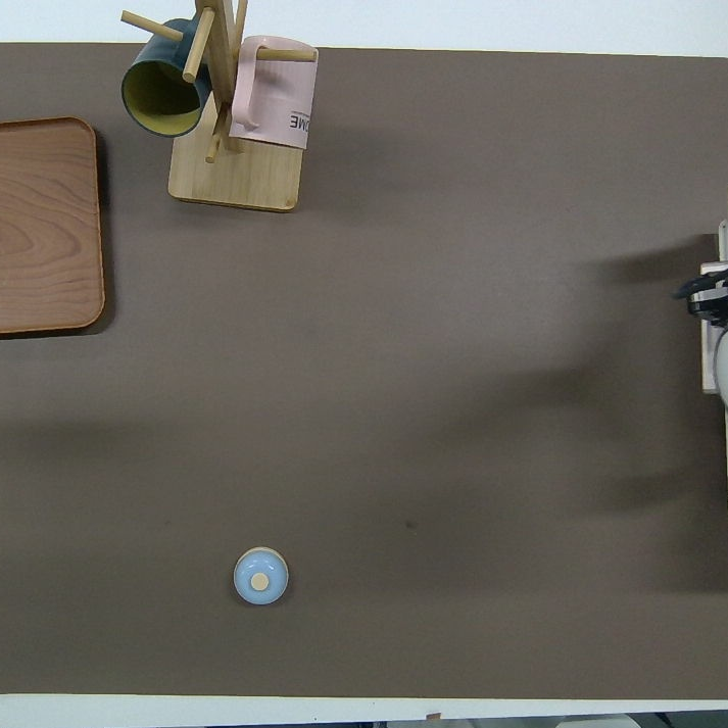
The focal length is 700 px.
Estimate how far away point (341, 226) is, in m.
0.874
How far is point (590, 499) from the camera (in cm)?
84.1
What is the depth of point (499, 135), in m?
0.880
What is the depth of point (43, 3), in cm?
89.1
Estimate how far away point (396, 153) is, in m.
0.880
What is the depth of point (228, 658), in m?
0.819
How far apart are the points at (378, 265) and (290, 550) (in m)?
0.363
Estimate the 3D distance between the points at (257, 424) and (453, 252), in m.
0.323
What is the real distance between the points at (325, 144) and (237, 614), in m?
0.584
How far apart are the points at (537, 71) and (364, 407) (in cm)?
48.0
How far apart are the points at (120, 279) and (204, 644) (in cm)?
44.8
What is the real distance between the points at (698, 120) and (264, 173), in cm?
55.2
